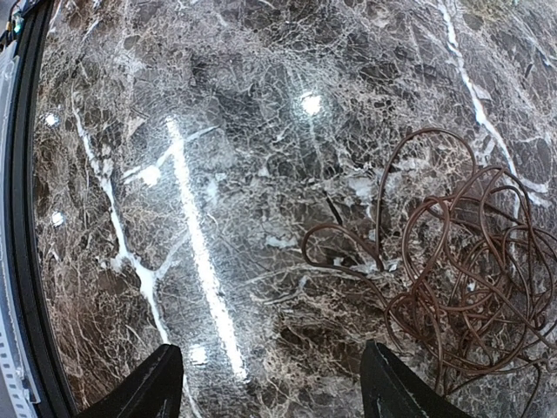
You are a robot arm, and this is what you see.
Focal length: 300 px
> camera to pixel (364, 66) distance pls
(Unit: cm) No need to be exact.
15
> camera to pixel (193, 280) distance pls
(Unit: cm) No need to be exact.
16
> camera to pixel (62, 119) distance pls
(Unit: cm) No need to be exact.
21
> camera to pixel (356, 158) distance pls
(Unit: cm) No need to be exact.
15
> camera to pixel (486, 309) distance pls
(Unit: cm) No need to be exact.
12
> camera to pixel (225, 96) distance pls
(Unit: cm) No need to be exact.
17
